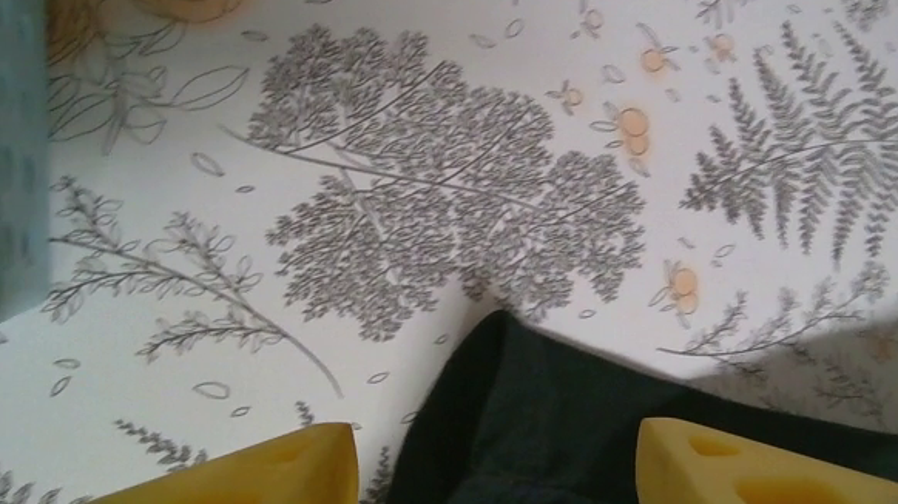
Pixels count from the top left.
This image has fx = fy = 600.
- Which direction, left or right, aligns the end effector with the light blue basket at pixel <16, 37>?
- Left
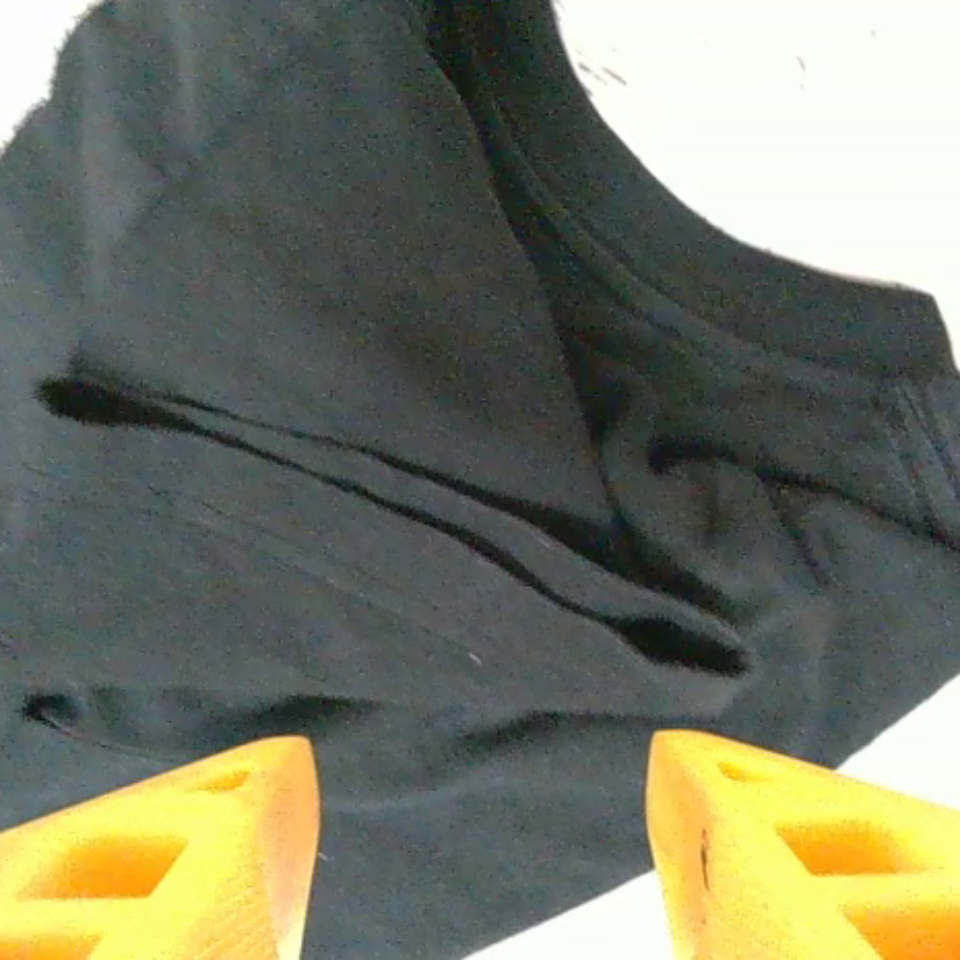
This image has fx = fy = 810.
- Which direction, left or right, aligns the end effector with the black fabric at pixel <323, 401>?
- Left
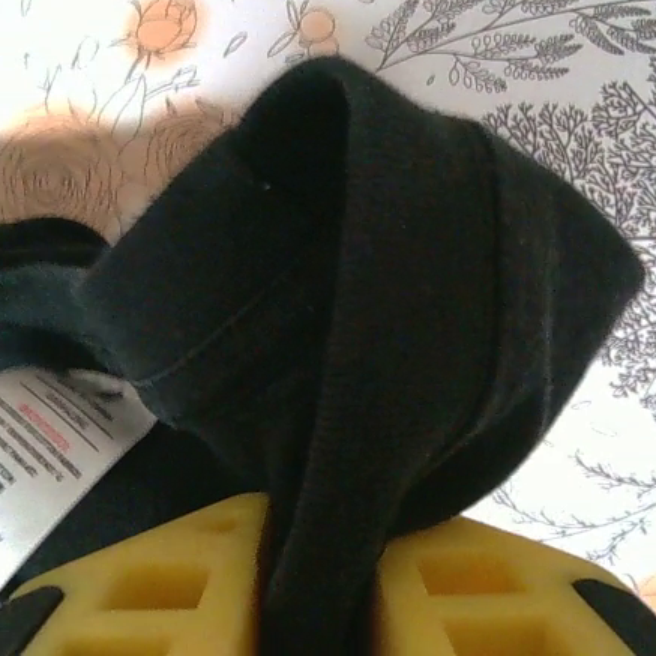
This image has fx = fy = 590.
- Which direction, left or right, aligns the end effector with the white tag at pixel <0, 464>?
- Left
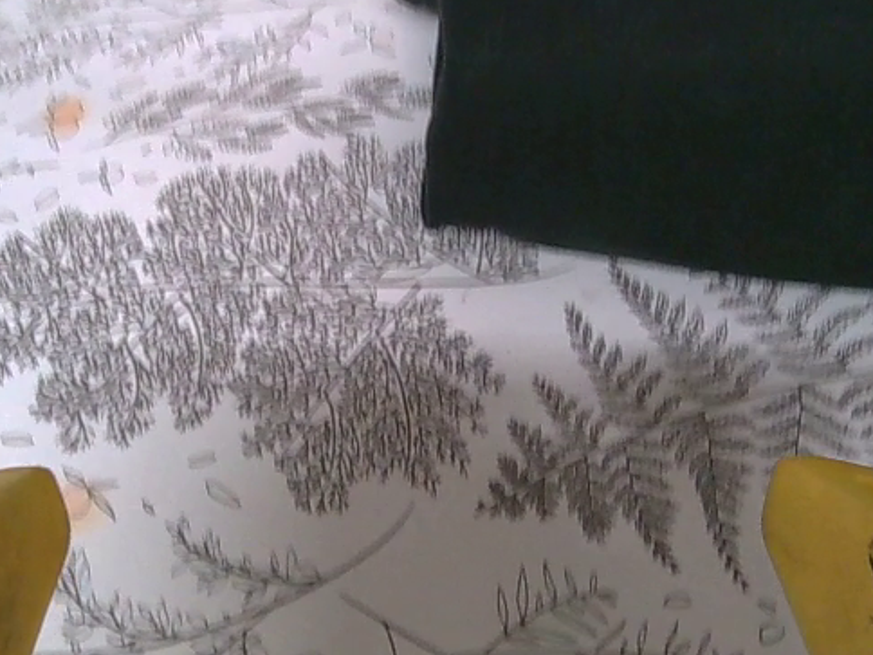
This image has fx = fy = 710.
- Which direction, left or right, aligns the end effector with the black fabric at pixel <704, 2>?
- Right
